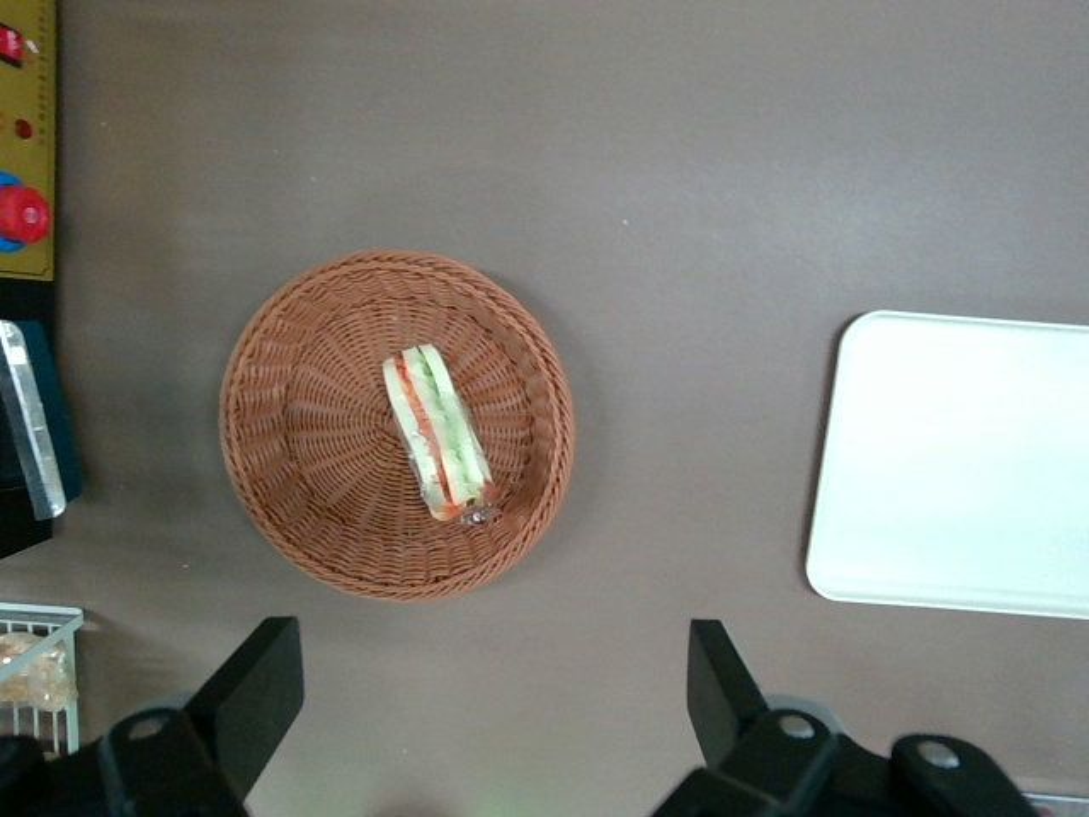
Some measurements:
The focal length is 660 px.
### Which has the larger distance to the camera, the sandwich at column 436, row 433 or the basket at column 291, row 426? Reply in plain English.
Of the sandwich at column 436, row 433 and the basket at column 291, row 426, the more distant from the viewpoint is the basket.

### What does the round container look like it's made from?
It seems to be woven from wicker or a similar cane-like material.

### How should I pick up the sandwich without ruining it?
Grip it gently by its sides so the soft bread and filling don't get squashed.

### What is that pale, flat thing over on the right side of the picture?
It looks like an empty white rectangular tray with rounded corners.

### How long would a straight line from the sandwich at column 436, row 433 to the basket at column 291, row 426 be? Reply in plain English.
A string stretched from the sandwich at column 436, row 433 to the basket at column 291, row 426 would measure 16.4 centimetres.

